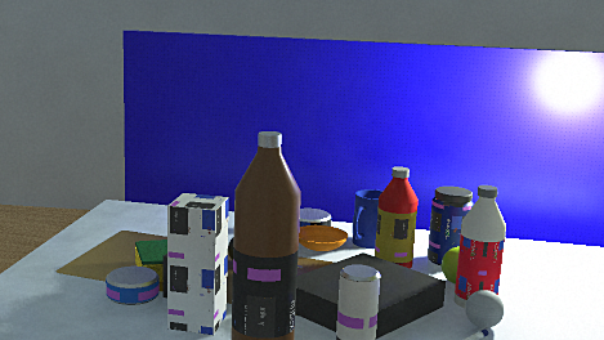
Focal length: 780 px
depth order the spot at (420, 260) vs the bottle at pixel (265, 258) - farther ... the spot at (420, 260)
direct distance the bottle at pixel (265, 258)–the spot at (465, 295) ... 0.41 m
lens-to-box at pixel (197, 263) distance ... 1.10 m
